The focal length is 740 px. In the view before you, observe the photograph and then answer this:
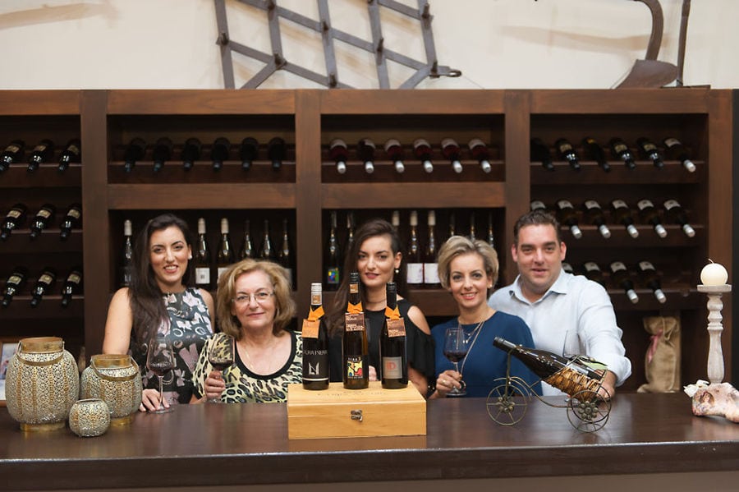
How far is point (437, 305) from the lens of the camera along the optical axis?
11.8 ft

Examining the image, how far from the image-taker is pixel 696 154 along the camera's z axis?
3.82 metres

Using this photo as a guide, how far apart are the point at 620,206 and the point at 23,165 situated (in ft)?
9.78

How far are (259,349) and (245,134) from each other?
1.67 meters

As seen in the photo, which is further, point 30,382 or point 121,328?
point 121,328

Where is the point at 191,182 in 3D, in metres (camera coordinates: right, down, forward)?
(-0.88, -0.31, 3.65)

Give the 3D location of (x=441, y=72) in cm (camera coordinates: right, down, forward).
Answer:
(37, -90, 383)

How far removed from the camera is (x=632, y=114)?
3830mm

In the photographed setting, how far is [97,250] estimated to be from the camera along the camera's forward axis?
3498 mm

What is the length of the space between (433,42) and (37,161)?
6.77ft

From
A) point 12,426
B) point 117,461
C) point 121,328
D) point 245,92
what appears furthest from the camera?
point 245,92

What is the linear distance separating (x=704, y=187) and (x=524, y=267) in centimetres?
142

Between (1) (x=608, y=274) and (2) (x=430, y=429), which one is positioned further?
(1) (x=608, y=274)

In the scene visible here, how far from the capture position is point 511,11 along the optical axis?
4055 mm

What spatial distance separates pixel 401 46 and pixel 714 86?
1.75 m

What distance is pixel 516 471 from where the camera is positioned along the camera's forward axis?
5.48 ft

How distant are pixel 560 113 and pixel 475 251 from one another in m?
1.31

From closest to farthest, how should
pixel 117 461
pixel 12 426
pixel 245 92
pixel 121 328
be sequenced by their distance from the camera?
pixel 117 461
pixel 12 426
pixel 121 328
pixel 245 92

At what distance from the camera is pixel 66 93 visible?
11.5ft

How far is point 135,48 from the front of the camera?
392cm

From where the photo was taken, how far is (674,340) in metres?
3.91

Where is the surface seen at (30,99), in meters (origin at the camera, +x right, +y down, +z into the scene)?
(-1.60, -0.69, 3.49)

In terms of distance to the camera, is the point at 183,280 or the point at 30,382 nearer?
the point at 30,382
